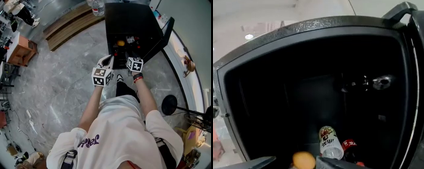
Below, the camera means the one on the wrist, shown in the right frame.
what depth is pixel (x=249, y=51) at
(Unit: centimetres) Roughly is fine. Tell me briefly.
In camera coordinates, pixel (x=249, y=51) has a depth of 13cm.

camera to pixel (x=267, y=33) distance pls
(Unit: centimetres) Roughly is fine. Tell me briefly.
Pixel (x=267, y=33) lies at roughly 13cm from the camera.

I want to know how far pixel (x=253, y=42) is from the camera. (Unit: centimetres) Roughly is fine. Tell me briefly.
The z-distance from the camera to pixel (x=253, y=42) is 13cm.

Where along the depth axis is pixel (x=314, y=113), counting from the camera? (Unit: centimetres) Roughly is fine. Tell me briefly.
The distance between the lens and pixel (x=314, y=113) is 44cm.

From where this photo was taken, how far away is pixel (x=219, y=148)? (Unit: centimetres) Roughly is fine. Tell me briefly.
The range from the camera to pixel (x=219, y=148) is 89cm.

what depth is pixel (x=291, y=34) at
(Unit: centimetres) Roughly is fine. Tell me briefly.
From the viewpoint of this photo, pixel (x=291, y=34) is 13cm away.

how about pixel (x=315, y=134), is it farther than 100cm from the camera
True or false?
false

